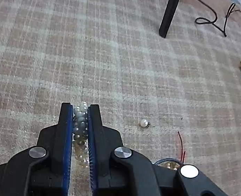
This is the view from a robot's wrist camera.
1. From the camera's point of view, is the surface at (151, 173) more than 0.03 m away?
yes
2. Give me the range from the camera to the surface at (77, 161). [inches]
7.9 in
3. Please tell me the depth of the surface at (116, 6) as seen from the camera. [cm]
33.1 cm
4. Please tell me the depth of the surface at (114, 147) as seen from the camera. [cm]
8.8 cm
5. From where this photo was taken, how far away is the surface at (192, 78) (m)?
0.313 m
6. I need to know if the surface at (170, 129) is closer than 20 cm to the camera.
no
